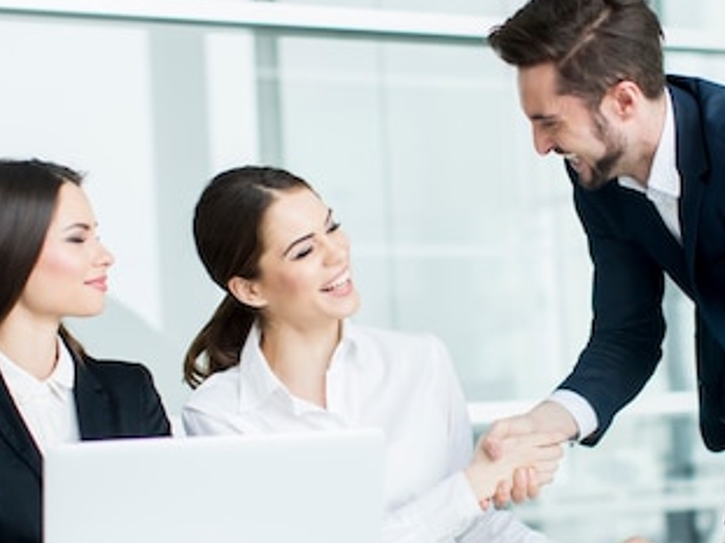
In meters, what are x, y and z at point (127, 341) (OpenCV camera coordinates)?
(-0.55, 0.16, 4.03)

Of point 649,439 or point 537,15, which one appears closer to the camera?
point 537,15

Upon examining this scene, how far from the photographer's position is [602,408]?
306 cm

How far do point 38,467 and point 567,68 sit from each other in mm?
1098

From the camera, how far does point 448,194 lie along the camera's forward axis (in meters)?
4.41

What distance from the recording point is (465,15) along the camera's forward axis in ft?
14.7

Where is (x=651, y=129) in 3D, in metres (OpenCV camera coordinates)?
(0.50, -0.24, 2.91)

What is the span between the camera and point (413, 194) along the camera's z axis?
4.36 m

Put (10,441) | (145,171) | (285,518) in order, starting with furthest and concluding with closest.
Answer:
(145,171) → (10,441) → (285,518)

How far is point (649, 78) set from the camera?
9.53 feet

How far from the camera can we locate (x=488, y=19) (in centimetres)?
451

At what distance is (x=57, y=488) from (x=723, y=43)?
3443 millimetres

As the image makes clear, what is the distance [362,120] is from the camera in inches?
170

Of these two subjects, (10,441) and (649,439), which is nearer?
(10,441)

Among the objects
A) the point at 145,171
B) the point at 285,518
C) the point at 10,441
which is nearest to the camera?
the point at 285,518

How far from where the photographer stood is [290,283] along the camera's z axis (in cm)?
309

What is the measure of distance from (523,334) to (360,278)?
19.5 inches

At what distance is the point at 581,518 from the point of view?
14.5 ft

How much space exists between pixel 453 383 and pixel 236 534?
1.35 meters

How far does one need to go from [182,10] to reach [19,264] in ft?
4.41

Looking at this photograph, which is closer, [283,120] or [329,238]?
[329,238]

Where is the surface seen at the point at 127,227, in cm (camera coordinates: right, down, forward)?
(-55, -10, 404)

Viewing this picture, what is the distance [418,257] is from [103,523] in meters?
2.59
